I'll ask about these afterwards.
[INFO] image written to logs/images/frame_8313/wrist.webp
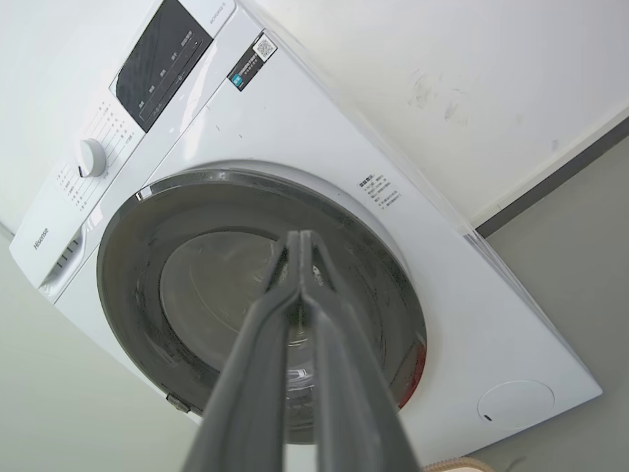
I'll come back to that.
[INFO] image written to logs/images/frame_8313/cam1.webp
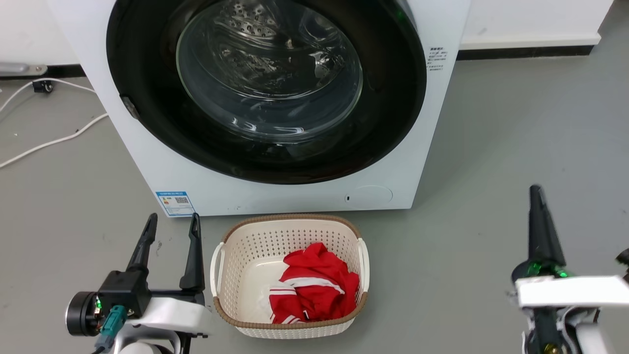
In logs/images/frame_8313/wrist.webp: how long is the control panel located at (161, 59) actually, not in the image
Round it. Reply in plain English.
It measures roughly 0.15 meters.
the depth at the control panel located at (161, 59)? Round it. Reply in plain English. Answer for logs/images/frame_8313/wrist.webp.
I'd estimate 0.41 meters.
